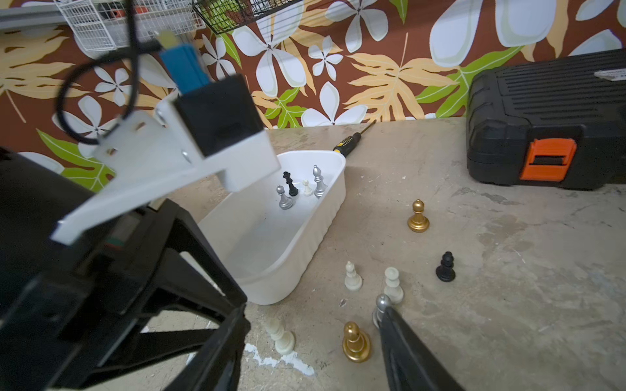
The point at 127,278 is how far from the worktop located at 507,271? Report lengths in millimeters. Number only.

300

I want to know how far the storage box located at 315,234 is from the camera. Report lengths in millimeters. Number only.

276

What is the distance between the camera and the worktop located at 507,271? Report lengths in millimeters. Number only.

217

